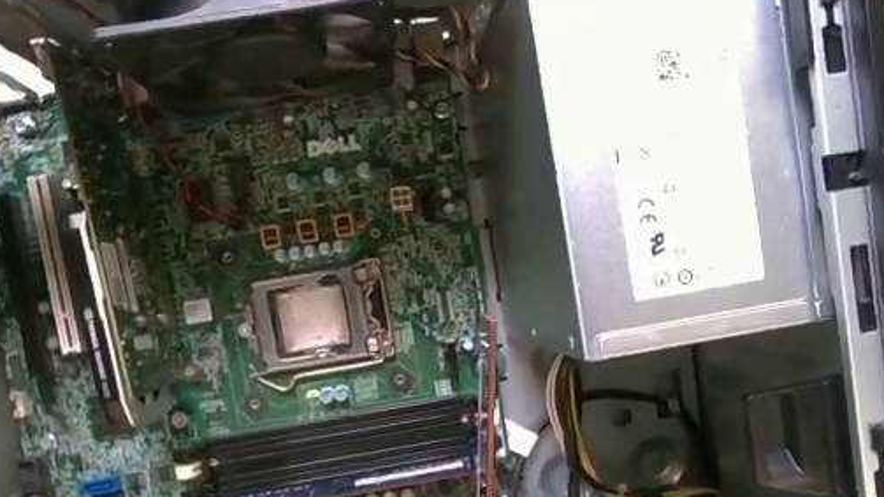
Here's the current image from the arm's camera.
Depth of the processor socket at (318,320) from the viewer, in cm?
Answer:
34.9 centimeters.
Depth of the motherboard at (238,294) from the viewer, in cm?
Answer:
35.1 centimeters.
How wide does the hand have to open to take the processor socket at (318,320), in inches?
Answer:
1.9 inches.
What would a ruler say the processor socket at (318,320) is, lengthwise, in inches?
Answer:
2.6 inches.
